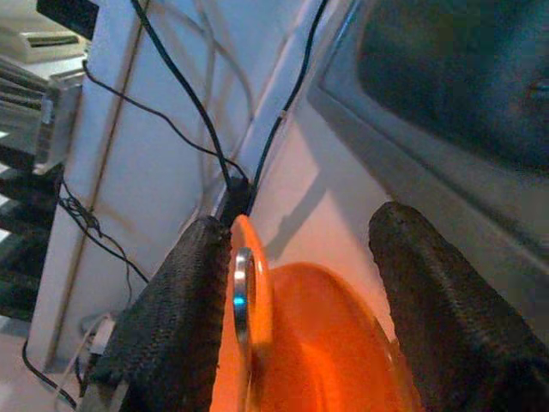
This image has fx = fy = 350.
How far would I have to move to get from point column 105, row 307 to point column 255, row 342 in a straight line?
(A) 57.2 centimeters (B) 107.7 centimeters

A

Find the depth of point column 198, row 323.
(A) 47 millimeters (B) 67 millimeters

B

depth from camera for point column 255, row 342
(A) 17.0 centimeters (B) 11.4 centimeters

B

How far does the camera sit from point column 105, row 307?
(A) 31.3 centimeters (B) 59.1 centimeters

B

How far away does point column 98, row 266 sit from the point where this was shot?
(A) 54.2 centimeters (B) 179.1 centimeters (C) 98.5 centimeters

A

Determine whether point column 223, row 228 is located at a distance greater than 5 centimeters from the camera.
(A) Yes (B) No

A

